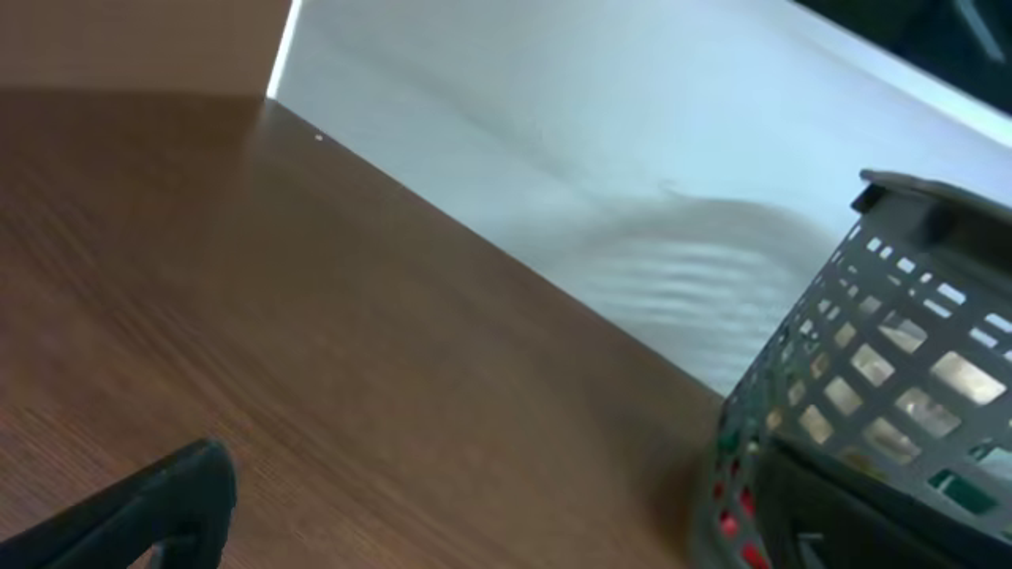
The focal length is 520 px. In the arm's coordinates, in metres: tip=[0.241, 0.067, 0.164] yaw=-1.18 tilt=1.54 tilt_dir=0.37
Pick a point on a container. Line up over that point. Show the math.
Container: at (856, 413)
Going straight down, the gripper lands: below the picture
Error right in the picture ≈ 0.215 m
Error up in the picture ≈ 0.135 m
Picture right, in the arm's axes = (cos(yaw), sin(yaw)) = (cos(-1.18), sin(-1.18)) = (0.381, -0.925)
Picture up, in the arm's axes = (-sin(yaw), cos(yaw)) = (0.925, 0.381)
Move = error right × picture right + error up × picture up = 0.215 × (0.381, -0.925) + 0.135 × (0.925, 0.381) = (0.207, -0.147) m
Goal = tip + move = (0.241, 0.067) + (0.207, -0.147) = (0.448, -0.080) m
Distance to move = √(0.207² + (-0.147)²) = 0.254 m
Lined up before moving (within 0.02 m)? 0.254 ≥ 0.02, so no
